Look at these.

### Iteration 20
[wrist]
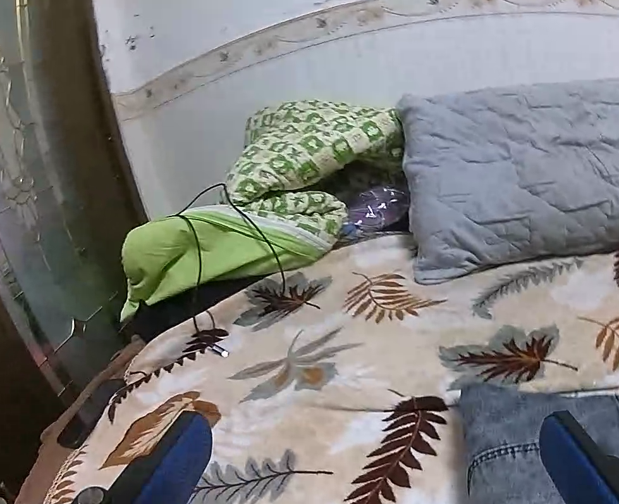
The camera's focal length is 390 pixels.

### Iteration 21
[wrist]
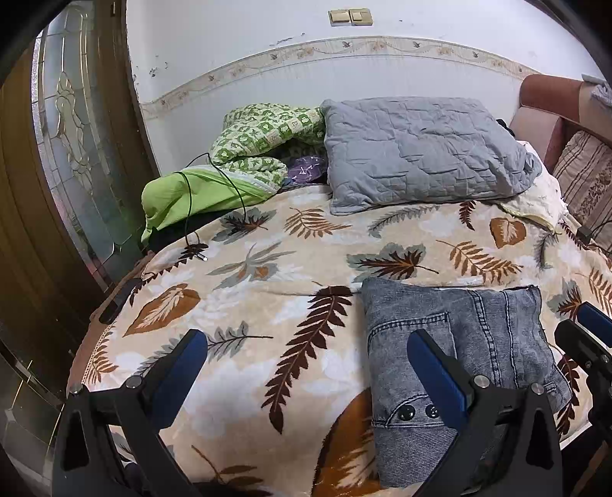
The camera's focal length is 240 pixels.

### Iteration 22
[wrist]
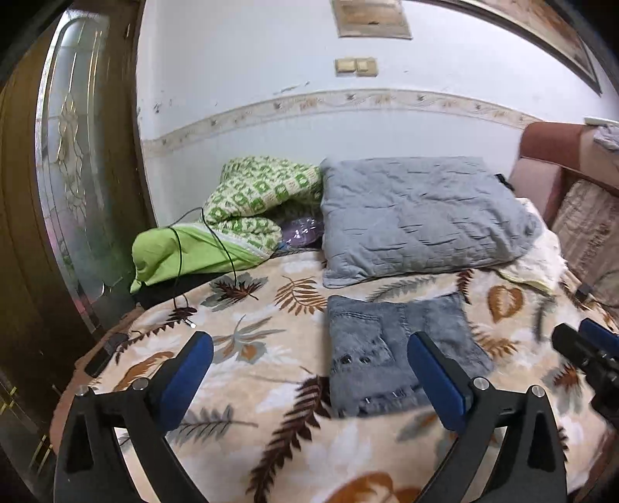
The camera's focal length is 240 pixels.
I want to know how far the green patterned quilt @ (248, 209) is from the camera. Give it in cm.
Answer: Approximately 62.9cm.
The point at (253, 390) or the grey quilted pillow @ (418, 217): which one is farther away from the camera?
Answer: The farther one is the grey quilted pillow @ (418, 217).
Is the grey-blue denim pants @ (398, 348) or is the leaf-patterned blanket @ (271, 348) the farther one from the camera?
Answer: The leaf-patterned blanket, I'd say.
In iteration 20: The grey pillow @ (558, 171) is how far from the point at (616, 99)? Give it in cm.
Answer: I'd say 25.5cm.
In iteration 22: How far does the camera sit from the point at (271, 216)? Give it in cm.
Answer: It's about 76.2cm away.
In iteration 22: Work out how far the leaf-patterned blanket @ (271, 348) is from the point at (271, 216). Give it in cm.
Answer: My estimate is 48.7cm.
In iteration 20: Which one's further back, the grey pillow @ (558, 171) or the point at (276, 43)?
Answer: That would be the point at (276, 43).
